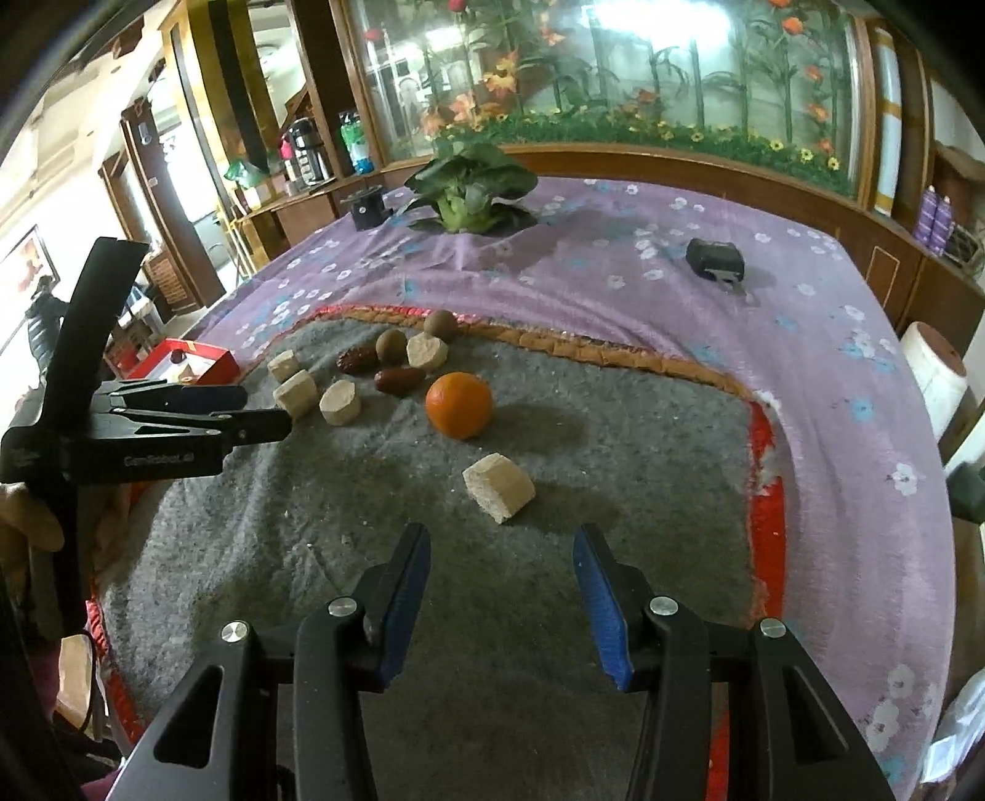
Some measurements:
1. Teleop here, how wide is the orange at (460,398) so I can set the jaws? Report lengths in cm.
That'd be about 3.4 centimetres.
2. Tell me how wide the tan chunk at (497,485) is. Report lengths in cm.
I'd estimate 2.6 centimetres.
3. For this photo, is the orange at (460,398) or the tan chunk at (497,485) closer to the camera?
The nearer one is the tan chunk.
